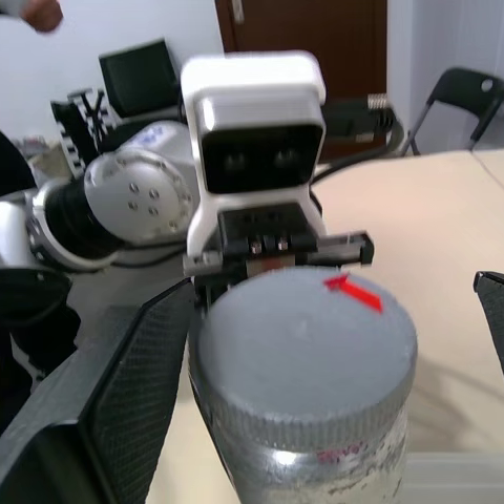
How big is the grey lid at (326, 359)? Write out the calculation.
Actual size ≈ 4.6 cm
Opposite edges: (197, 359), (416, 359)
Size in the image = 416 − 197 = 219 px
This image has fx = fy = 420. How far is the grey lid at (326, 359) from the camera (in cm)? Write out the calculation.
Depth = focal length × actual size ÷ size in the image = 420 × 4.6 ÷ 219 = 8.8 cm
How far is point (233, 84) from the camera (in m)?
0.128
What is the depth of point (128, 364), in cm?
6.6
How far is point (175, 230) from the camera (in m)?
0.264
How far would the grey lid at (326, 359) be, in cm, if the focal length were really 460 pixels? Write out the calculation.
Depth = focal length × actual size ÷ size in the image = 460 × 4.6 ÷ 219 = 9.7 cm
